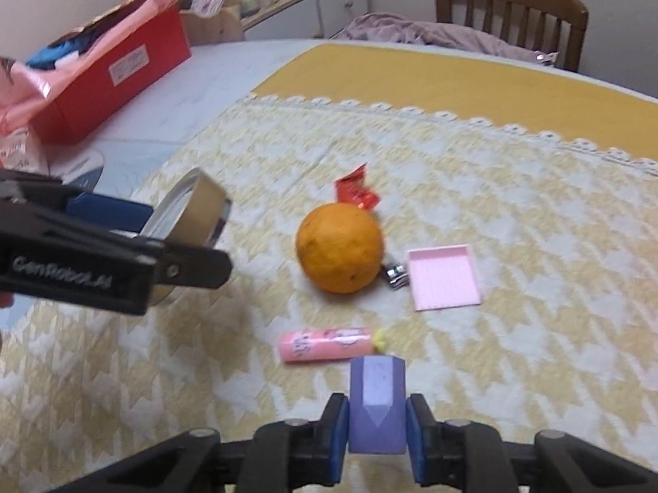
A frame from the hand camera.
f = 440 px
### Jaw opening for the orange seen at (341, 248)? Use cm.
about 5.2cm

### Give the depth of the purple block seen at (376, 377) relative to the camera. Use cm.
about 14.4cm

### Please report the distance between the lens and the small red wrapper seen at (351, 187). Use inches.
about 12.4in

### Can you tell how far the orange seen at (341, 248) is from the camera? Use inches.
about 9.5in

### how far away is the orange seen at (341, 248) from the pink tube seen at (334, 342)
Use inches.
about 2.1in

